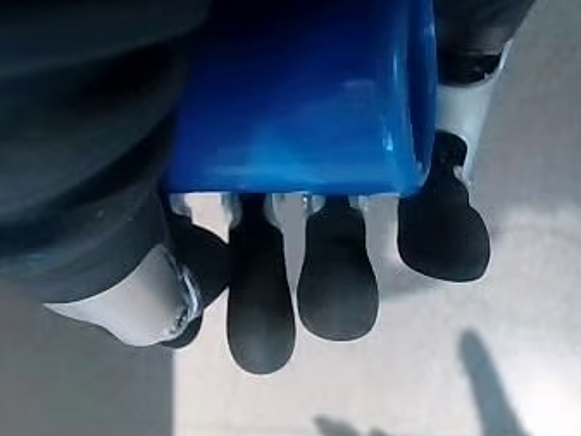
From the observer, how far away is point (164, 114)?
0.211ft

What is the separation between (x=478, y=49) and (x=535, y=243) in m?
0.230

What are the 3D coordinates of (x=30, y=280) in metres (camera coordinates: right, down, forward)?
(-0.034, 0.008, 0.071)

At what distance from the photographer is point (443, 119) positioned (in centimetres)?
13.4

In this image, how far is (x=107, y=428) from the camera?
1.292 feet

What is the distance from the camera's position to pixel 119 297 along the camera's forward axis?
0.088 m

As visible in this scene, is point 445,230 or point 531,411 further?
point 531,411

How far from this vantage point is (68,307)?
84 mm

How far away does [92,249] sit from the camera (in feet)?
0.233

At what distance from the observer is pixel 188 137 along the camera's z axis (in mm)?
91

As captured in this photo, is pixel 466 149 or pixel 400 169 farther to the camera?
pixel 466 149

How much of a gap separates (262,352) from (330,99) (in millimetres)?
59

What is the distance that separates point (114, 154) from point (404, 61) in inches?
1.68

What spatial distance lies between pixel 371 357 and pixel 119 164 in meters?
0.296

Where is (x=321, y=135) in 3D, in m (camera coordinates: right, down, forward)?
(0.005, -0.012, 0.084)

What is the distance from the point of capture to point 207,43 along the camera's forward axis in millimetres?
85

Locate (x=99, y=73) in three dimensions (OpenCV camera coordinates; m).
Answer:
(-0.018, -0.013, 0.054)

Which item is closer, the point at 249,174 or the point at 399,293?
the point at 249,174

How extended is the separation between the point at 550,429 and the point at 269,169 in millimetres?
285

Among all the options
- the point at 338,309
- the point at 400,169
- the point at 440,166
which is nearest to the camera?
the point at 400,169

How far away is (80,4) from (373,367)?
1.038ft

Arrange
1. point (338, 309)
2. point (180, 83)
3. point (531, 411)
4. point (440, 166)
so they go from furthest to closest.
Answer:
1. point (531, 411)
2. point (440, 166)
3. point (338, 309)
4. point (180, 83)

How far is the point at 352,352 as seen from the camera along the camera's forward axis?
34.1 cm
